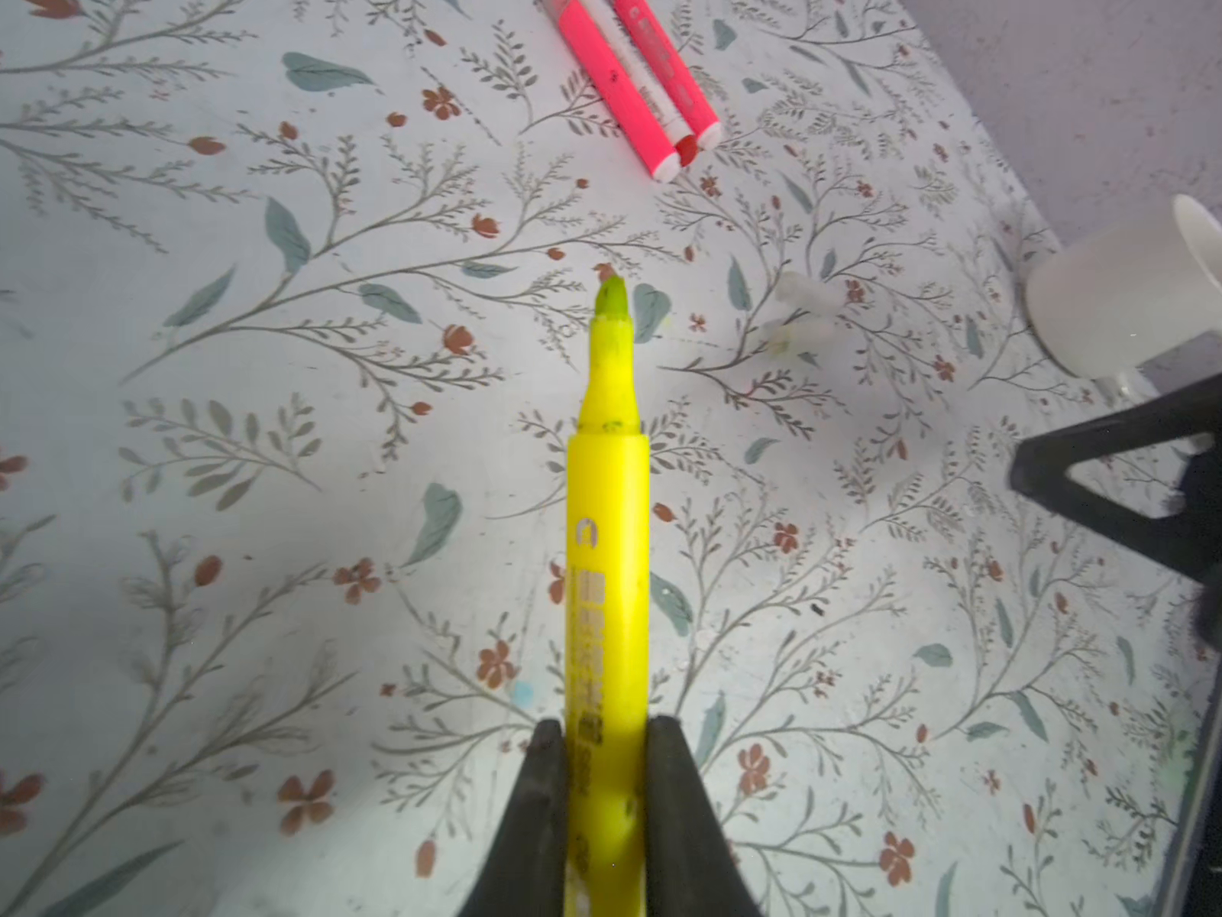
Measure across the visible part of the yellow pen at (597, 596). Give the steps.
Real size ≈ 1.5 cm
Edges: (564, 596), (650, 596)
Size in pixels = 650 - 564 = 86 px
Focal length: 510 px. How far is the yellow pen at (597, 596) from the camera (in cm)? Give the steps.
Distance from the camera = focal length * real size / size in pixels = 510 * 1.5 / 86 = 8.9 cm
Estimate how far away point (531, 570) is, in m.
0.181
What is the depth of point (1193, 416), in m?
0.148
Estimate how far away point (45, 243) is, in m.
0.153
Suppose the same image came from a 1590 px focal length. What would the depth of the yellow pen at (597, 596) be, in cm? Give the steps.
Distance from the camera = focal length * real size / size in pixels = 1590 * 1.5 / 86 = 27.7 cm
